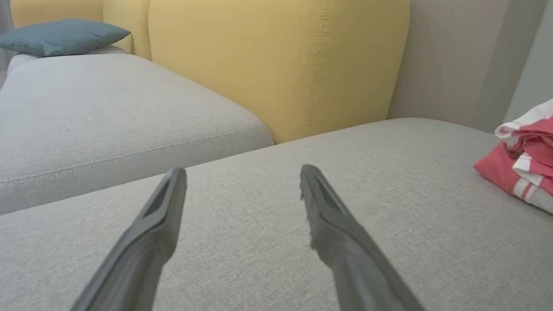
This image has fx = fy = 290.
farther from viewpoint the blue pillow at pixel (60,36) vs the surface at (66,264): the blue pillow at pixel (60,36)
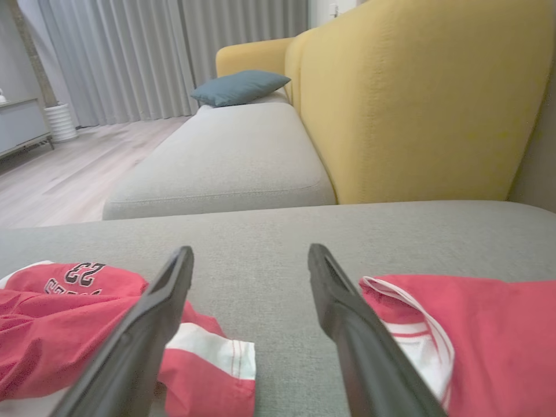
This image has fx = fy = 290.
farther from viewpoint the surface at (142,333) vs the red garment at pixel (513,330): the red garment at pixel (513,330)
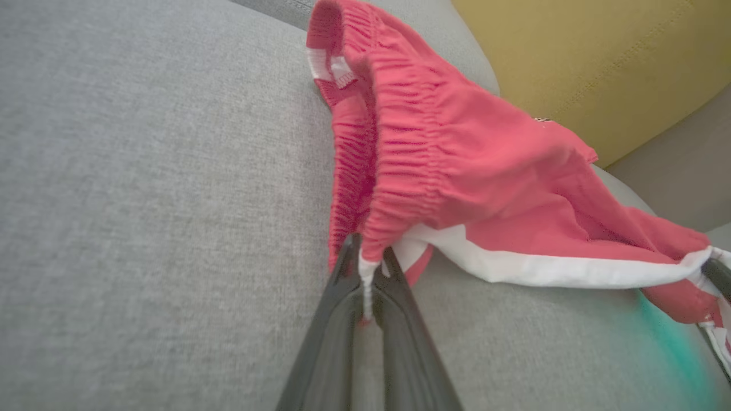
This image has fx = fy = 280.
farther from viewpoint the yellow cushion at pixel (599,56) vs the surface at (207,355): the yellow cushion at pixel (599,56)
